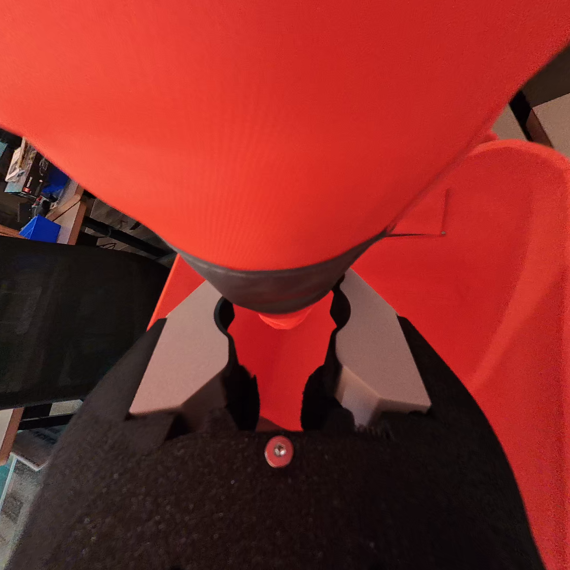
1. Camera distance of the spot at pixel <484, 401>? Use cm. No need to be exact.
19 cm
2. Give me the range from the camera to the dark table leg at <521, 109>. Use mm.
376 mm
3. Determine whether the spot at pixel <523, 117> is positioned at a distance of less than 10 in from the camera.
no
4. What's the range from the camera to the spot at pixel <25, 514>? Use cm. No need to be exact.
200 cm
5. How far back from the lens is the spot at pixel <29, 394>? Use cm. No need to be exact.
49 cm
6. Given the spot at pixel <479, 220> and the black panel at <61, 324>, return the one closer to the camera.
the spot at pixel <479, 220>
